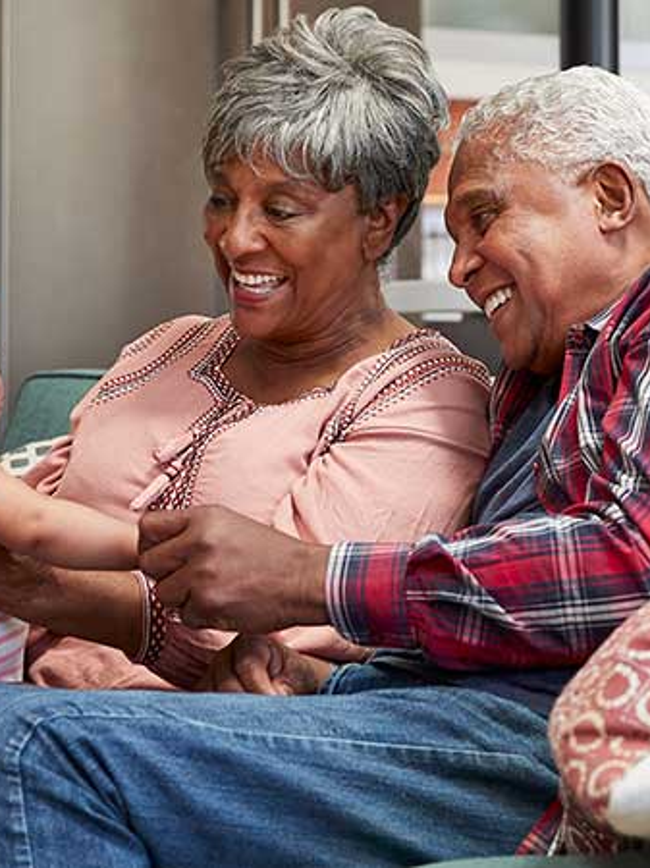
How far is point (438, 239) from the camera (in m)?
5.719
